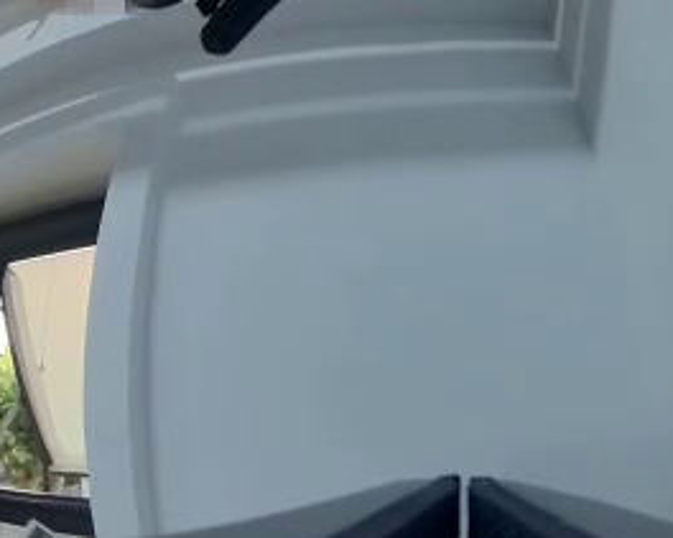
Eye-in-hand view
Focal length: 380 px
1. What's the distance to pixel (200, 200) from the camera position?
814 mm
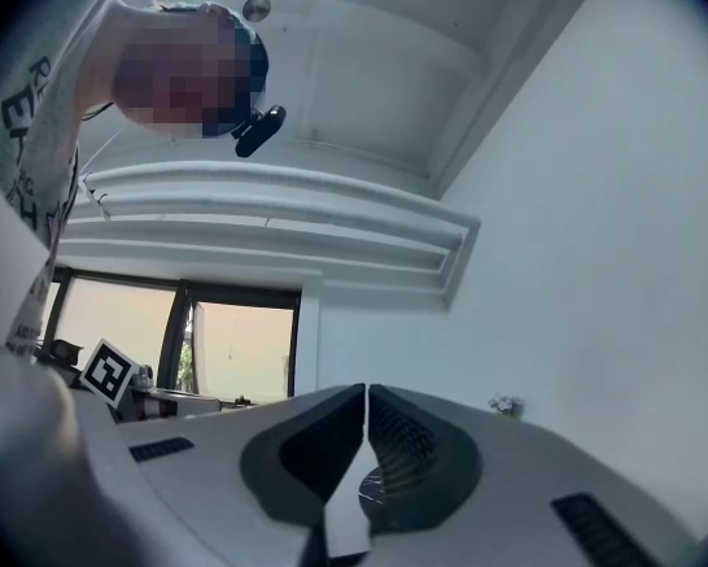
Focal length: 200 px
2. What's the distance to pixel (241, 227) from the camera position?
1154 mm
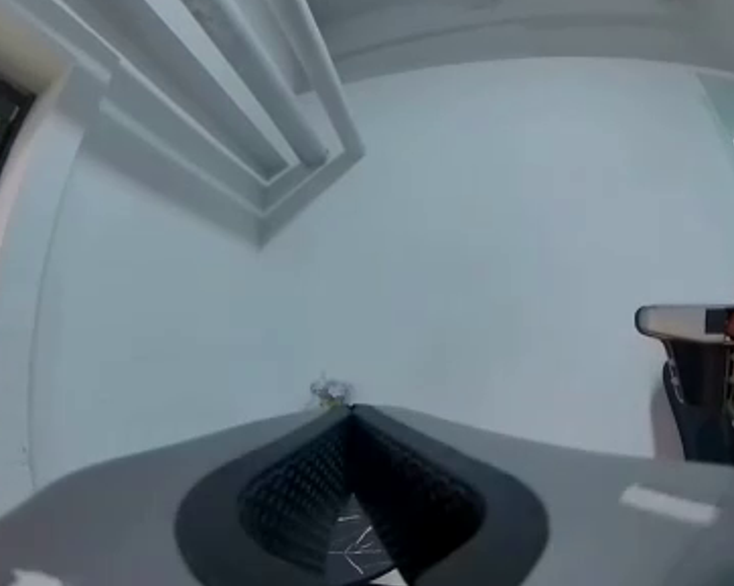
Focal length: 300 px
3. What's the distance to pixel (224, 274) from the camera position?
1172 mm
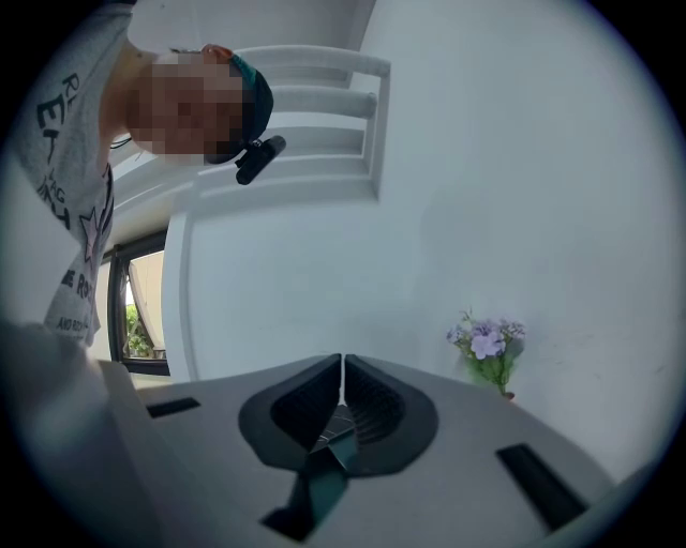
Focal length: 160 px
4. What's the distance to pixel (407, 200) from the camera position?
566 mm
